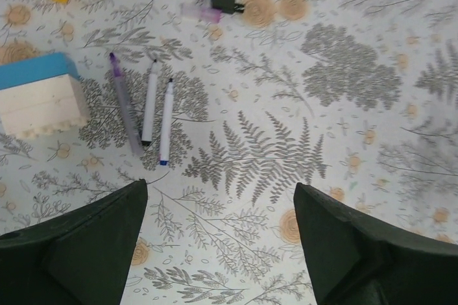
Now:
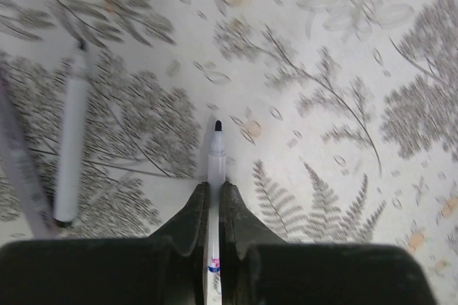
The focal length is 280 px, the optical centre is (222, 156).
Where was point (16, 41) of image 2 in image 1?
[129, 63]
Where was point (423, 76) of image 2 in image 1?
[320, 61]
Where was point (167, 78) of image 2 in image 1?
[190, 73]
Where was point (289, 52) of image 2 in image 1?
[245, 57]
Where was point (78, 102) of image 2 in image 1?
[153, 83]
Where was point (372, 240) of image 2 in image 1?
[322, 161]
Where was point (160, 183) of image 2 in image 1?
[191, 124]
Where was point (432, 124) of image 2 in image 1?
[335, 86]
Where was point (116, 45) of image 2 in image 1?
[168, 61]
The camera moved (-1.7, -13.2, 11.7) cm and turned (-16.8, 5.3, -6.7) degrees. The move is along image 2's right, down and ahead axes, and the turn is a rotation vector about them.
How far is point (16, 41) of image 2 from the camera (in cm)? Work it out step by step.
Match in image 1: (129, 63)
Lens distortion: small
With the camera's turn undone = (129, 63) rotated by (16.8, -5.3, 6.7) degrees = (100, -63)
Parallax in y = -63 - 41 = -104 px
Pixels from centre = -63 - 156 = -219 px
Depth = (focal length * move down - pixels from centre * move ahead) / parallax = (280 * (-13.2) - (-219) * 11.7) / (-104) = (-3696 - (-2562.3)) / (-104) = -1133.7 / (-104) = 10.9 cm
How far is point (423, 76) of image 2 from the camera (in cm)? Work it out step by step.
Match in image 1: (320, 61)
Lens distortion: small
With the camera's turn undone = (320, 61) rotated by (16.8, -5.3, 6.7) degrees = (321, -26)
Parallax in x = 321 - 423 = -102 px
Pixels from centre = 321 - 222 = 99 px
Depth = (focal length * move right - pixels from centre * move ahead) / parallax = (280 * (-1.7) - 99 * 11.7) / (-102) = (-476 - 1158.3) / (-102) = -1634.3 / (-102) = 16.0 cm
